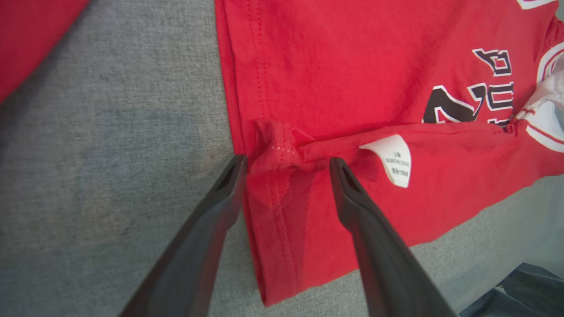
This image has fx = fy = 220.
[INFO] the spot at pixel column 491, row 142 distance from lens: 0.185m
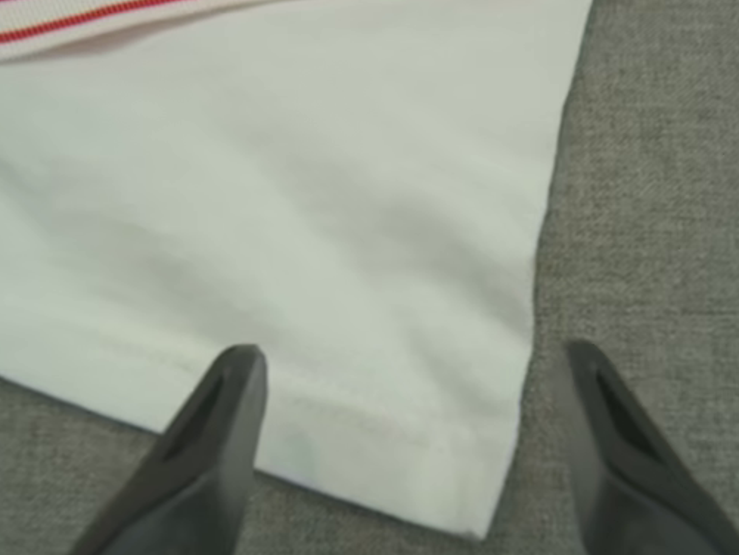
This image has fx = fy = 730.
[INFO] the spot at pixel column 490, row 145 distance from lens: 0.136m
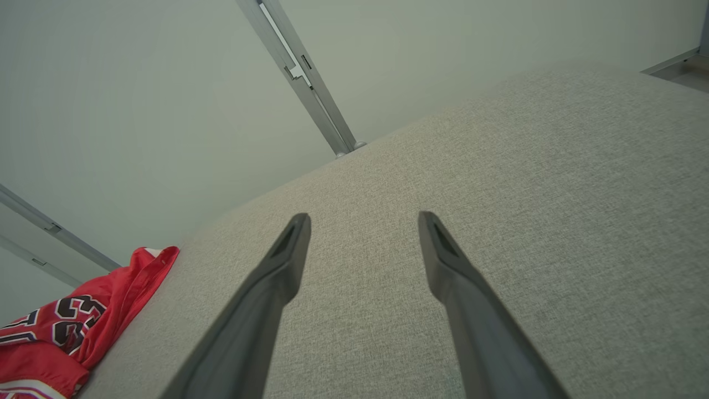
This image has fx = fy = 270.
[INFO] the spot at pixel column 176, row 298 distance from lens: 0.356m
